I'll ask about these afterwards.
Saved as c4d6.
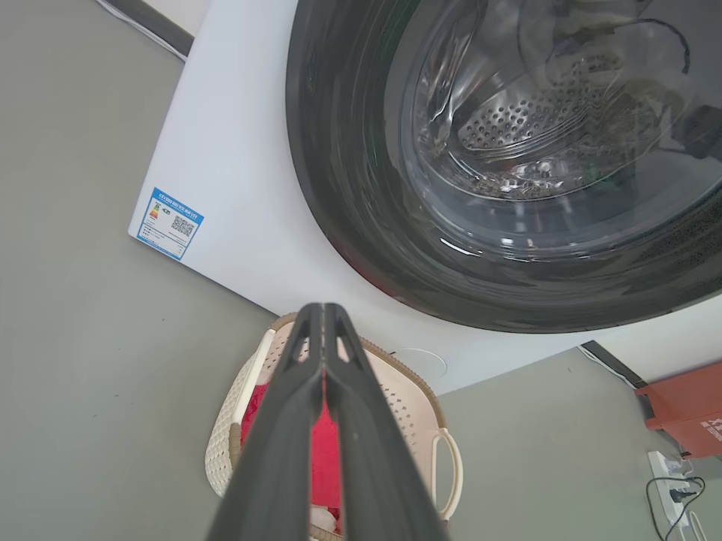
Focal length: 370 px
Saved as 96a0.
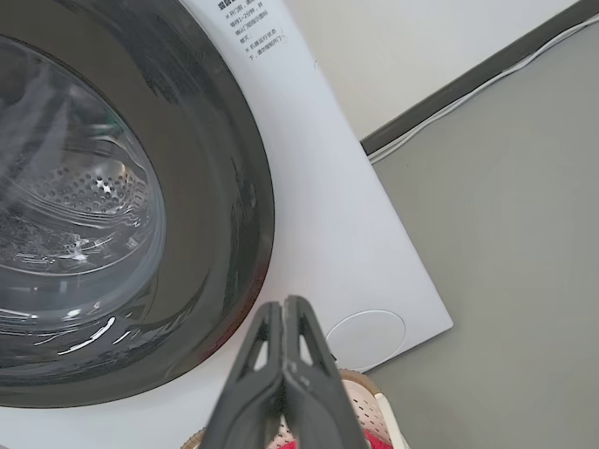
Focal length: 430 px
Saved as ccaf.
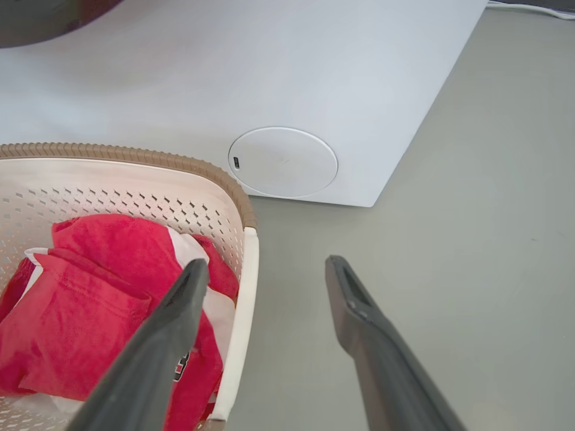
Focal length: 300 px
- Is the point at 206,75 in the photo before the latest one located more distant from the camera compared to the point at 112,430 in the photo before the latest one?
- no
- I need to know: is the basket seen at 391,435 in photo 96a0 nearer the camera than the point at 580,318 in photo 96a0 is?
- yes
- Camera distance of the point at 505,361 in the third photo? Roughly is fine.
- It's 31 cm away.
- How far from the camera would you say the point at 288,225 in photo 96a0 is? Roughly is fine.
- 44 cm, roughly.
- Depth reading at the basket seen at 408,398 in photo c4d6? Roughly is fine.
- The basket seen at 408,398 in photo c4d6 sits about 55 cm away.
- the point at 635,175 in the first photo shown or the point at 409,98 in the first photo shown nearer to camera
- the point at 409,98 in the first photo shown
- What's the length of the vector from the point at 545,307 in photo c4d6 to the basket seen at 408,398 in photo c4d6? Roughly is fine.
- Straight line: 24 cm.
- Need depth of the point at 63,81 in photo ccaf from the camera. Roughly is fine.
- I'd say 24 cm.
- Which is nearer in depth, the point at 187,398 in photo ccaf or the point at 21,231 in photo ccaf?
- The point at 187,398 in photo ccaf, it seems.
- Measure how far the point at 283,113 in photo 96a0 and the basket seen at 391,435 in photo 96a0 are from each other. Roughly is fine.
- Around 30 cm.
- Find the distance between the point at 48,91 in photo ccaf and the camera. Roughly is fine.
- Close to 25 cm.
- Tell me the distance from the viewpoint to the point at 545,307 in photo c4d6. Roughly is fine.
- I'd say 42 cm.
